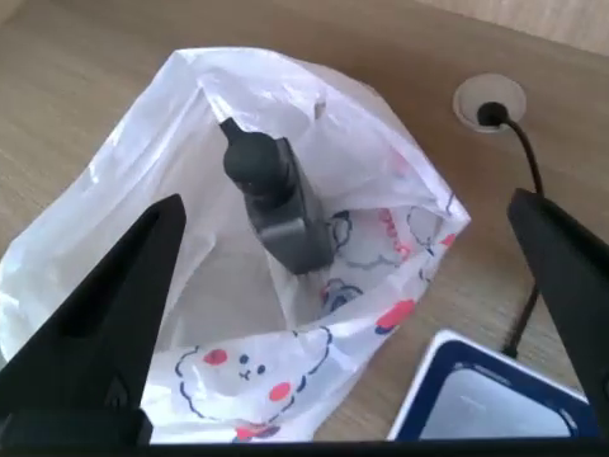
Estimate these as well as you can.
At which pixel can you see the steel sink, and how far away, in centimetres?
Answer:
Not visible.
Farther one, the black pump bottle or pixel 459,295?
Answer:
Pixel 459,295.
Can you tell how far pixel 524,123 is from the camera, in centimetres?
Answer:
33.7 centimeters.
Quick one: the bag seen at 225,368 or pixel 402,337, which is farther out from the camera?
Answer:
Pixel 402,337.
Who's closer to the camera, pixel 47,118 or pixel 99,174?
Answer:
Pixel 99,174.
